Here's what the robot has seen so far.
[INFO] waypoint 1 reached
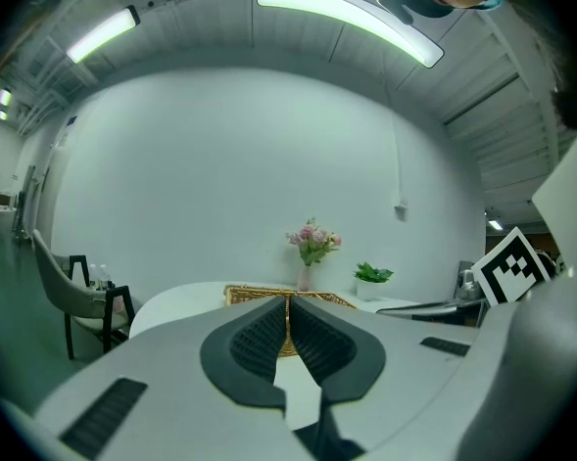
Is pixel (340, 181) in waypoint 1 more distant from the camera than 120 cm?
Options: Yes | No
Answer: No
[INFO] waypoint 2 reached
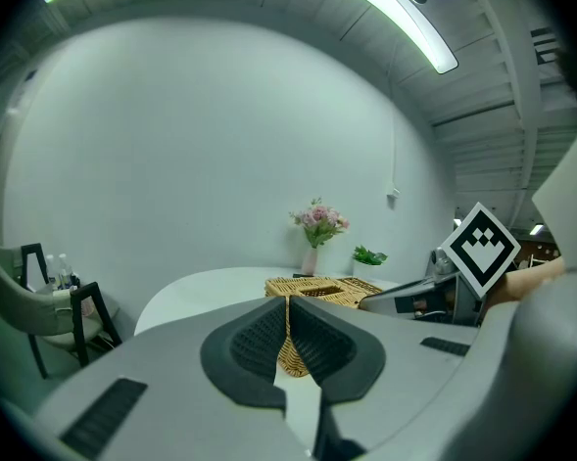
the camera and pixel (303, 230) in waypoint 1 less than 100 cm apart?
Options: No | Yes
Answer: Yes
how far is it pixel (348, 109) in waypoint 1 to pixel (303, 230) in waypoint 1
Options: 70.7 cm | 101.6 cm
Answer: 101.6 cm
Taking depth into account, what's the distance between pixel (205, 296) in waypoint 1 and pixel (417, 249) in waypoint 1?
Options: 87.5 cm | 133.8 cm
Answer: 133.8 cm
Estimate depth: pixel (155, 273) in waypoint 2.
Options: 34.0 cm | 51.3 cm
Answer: 51.3 cm
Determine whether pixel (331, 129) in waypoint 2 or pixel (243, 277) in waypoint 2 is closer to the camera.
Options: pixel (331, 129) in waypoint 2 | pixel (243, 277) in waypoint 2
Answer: pixel (243, 277) in waypoint 2
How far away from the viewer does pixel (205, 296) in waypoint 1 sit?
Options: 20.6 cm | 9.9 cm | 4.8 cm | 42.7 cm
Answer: 42.7 cm
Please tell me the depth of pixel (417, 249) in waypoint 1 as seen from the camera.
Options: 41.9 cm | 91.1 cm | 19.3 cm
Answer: 91.1 cm
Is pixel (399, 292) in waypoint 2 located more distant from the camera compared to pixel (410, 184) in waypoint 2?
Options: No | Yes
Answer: No
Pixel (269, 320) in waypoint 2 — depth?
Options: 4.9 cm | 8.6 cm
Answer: 8.6 cm
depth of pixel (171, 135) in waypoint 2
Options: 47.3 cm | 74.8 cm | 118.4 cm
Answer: 47.3 cm
